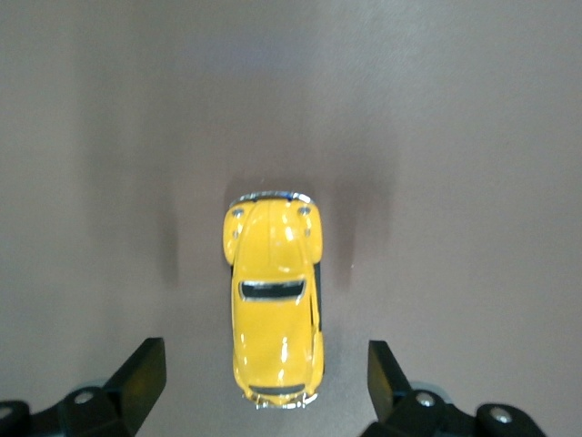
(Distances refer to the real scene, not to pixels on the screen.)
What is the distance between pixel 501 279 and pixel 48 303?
23.9 cm

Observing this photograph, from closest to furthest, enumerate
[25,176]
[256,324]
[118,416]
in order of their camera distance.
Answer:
[118,416]
[256,324]
[25,176]

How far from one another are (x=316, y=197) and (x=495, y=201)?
9.0cm

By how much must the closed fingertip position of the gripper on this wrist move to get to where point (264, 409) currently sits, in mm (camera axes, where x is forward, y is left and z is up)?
(30, 5, -45)

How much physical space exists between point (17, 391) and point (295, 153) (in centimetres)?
19.8

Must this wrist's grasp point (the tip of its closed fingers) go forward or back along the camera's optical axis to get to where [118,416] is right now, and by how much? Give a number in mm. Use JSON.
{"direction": "back", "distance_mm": 58}

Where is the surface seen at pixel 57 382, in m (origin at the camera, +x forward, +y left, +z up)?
(0.191, 0.129, -0.089)

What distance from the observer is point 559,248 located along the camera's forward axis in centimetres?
18.0

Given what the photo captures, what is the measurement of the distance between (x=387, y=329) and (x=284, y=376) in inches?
2.49

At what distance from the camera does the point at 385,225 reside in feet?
0.59

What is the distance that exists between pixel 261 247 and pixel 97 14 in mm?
134

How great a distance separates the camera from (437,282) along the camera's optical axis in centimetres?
18.3

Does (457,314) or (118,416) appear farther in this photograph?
(457,314)

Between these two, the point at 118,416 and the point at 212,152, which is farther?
the point at 212,152

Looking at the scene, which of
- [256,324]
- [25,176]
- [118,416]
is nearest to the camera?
[118,416]

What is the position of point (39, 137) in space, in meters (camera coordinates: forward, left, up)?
(0.172, 0.125, 0.040)

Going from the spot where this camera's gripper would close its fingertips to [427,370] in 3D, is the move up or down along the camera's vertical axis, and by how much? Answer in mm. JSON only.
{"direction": "down", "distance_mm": 23}

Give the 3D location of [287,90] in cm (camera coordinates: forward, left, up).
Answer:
(16.9, 0.3, 6.2)

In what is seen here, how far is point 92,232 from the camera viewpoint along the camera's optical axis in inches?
7.04

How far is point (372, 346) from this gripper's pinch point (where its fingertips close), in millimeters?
50

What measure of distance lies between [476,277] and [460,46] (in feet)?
0.38

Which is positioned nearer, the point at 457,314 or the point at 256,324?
the point at 256,324

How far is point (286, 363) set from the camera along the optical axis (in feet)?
0.51

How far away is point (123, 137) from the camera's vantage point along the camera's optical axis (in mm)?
172

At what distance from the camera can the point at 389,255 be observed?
181mm

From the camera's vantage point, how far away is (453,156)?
0.17m

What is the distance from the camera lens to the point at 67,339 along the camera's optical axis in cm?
18.7
